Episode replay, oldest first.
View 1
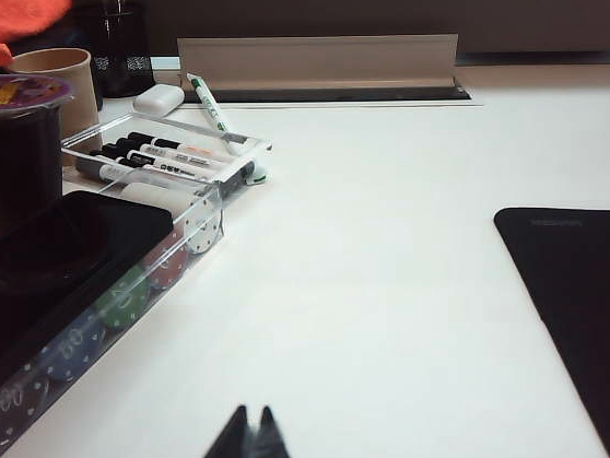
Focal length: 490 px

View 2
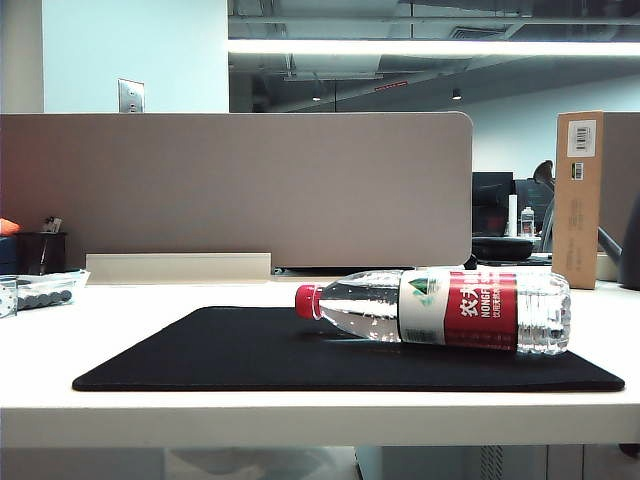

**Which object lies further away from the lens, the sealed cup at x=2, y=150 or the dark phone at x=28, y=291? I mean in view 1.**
The sealed cup

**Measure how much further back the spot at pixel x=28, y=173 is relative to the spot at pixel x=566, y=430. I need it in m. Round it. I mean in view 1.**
0.06 m

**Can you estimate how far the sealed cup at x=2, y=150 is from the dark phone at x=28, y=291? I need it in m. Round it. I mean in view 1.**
0.09 m

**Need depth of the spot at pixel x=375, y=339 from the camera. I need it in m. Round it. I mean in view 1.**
0.28 m

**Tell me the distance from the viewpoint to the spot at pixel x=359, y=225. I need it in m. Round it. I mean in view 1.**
0.38 m

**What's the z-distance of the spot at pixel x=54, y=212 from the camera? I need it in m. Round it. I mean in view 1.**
0.30 m

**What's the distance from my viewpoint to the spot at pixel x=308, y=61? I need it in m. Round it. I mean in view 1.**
0.66 m

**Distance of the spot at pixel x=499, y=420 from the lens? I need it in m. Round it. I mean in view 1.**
0.24 m

